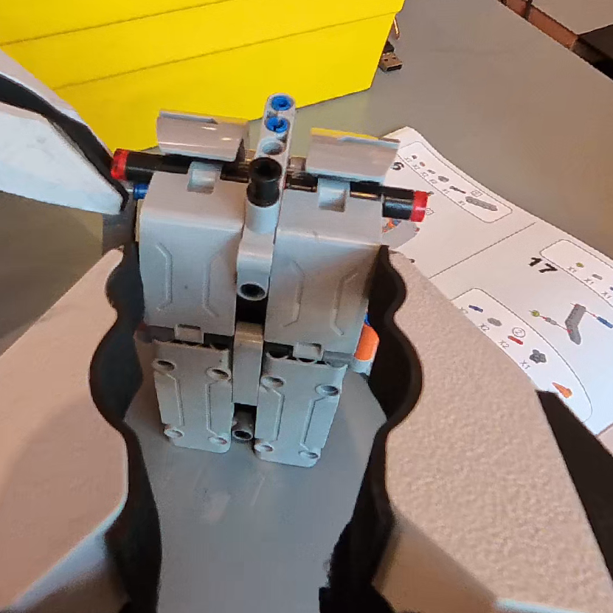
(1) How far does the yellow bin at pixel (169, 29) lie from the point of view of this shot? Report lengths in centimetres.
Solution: 26.0 cm.
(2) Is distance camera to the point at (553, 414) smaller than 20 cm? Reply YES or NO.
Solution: YES.
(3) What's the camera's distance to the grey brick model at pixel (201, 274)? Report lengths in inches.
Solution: 5.6 in.
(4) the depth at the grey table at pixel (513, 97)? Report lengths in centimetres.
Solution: 37.7 cm.
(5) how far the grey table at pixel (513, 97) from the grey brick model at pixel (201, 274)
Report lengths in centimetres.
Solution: 30.5 cm.
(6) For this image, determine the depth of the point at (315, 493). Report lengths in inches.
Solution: 8.5 in.
